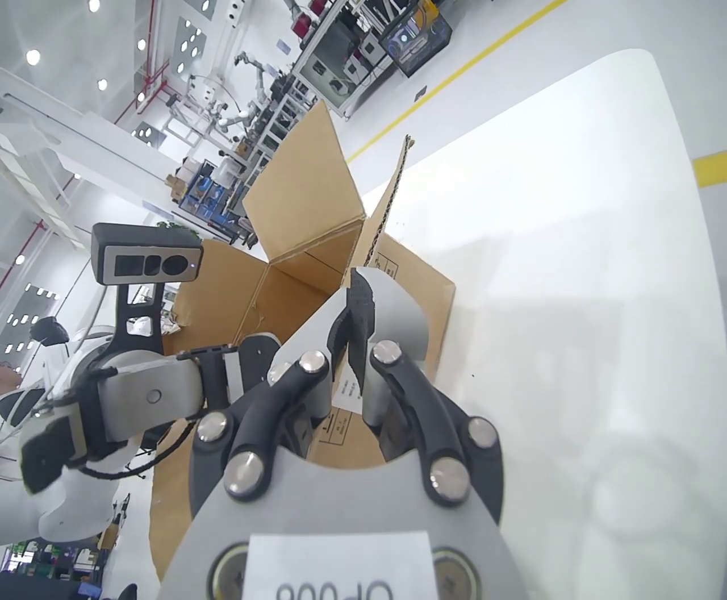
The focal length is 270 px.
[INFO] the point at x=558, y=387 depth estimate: 22 cm.
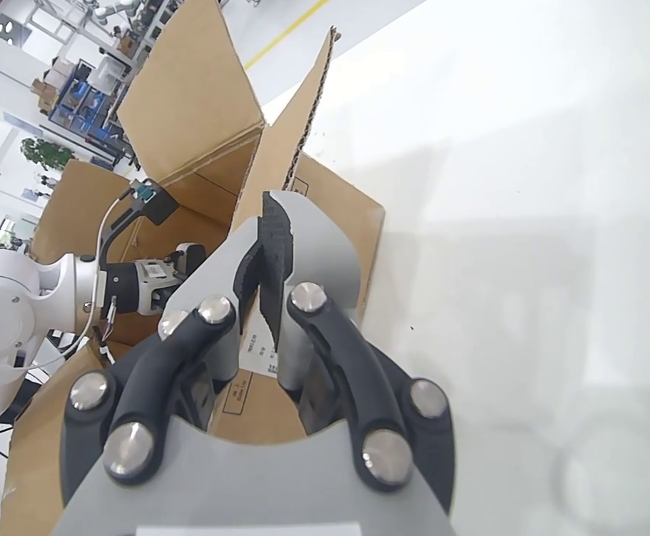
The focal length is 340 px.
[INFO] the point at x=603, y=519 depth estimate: 19 cm.
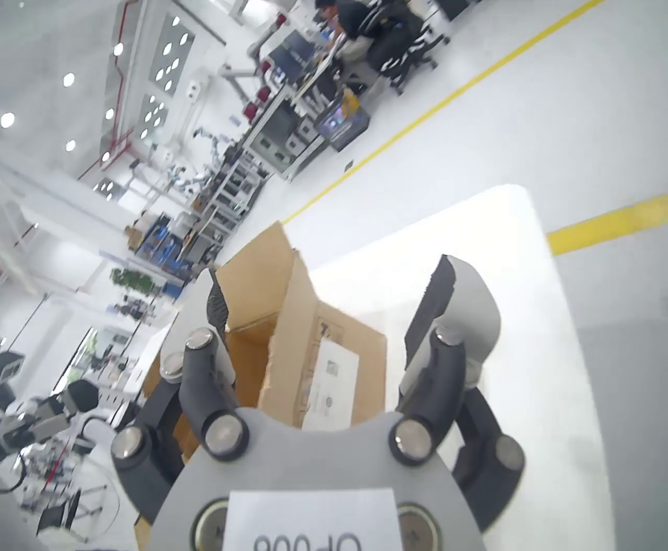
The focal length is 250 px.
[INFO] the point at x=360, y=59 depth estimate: 281 cm.
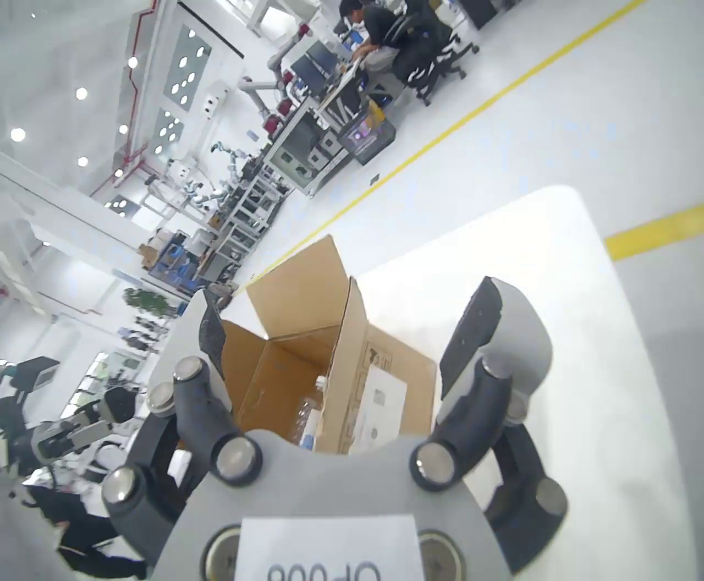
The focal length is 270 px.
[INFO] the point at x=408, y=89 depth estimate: 310 cm.
